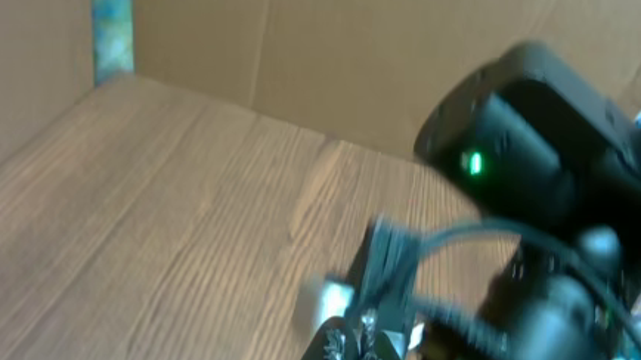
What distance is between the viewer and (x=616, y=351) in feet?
0.622

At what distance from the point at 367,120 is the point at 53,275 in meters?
0.502

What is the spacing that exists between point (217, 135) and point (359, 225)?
0.273 metres

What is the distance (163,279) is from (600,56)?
659mm

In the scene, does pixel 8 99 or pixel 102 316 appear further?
pixel 8 99

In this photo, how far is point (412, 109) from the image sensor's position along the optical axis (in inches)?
30.77

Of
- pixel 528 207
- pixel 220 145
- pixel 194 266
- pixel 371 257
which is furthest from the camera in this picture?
pixel 220 145

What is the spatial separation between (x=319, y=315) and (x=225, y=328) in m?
0.402

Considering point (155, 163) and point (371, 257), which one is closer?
point (371, 257)

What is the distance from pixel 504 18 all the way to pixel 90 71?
2.081ft

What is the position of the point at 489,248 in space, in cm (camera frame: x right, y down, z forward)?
(26.5, 10.7, 73.0)

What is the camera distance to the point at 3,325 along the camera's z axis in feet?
1.621

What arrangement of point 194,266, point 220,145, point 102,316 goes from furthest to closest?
point 220,145
point 194,266
point 102,316

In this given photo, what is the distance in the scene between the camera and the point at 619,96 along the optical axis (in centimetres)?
68.5

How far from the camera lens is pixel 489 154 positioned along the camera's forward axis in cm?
18.7

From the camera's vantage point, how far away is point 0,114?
615 mm

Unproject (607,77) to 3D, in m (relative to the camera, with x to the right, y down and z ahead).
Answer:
(0.424, -0.152, 0.674)

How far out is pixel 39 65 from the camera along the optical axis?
2.150 ft

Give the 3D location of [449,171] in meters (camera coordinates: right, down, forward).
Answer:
(0.054, -0.003, 0.197)

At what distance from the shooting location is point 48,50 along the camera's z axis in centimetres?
66.6

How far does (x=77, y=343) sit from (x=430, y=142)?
1.475 ft

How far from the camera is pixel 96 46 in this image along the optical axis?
31.34 inches
